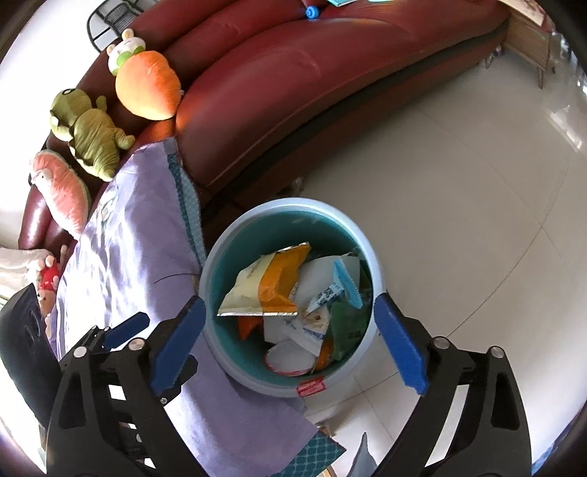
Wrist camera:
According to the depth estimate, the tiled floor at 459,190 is 56.0 centimeters from the camera.
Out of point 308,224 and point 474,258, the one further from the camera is point 474,258.
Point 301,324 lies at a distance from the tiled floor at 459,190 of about 65.5 centimeters.
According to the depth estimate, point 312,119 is 51.0 centimeters from the camera.
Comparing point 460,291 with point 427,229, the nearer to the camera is point 460,291.
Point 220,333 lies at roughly 27.0 centimeters from the camera.
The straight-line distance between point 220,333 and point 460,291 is 60.2 centimeters.
